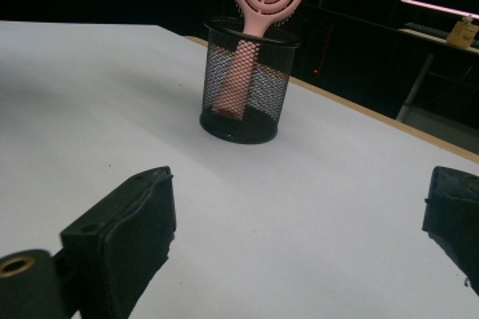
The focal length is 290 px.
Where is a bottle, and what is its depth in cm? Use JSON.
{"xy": [463, 32], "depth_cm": 104.6}
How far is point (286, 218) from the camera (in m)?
0.206
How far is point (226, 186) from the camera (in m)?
0.223
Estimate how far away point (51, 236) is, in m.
0.154
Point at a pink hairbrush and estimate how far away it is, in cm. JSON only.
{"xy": [230, 102], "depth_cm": 26.2}
